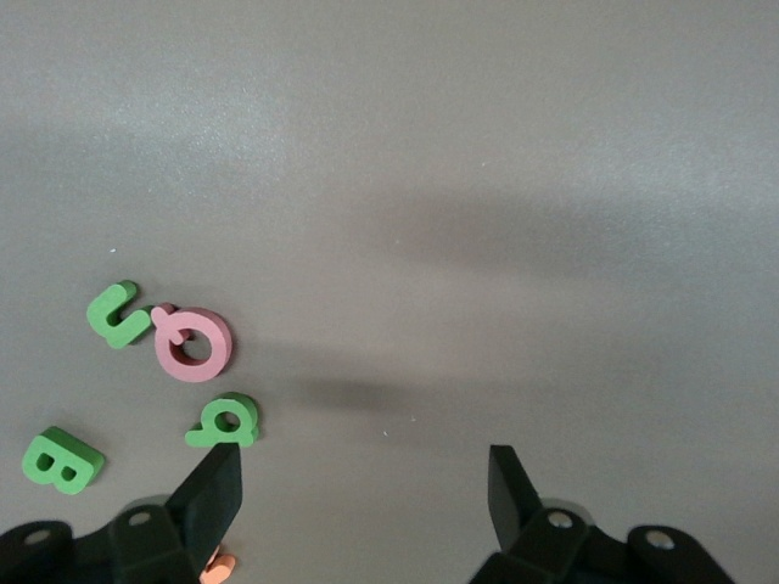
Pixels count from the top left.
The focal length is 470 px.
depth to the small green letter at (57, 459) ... 21.9 centimeters
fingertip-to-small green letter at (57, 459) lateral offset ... left by 14.7 centimeters
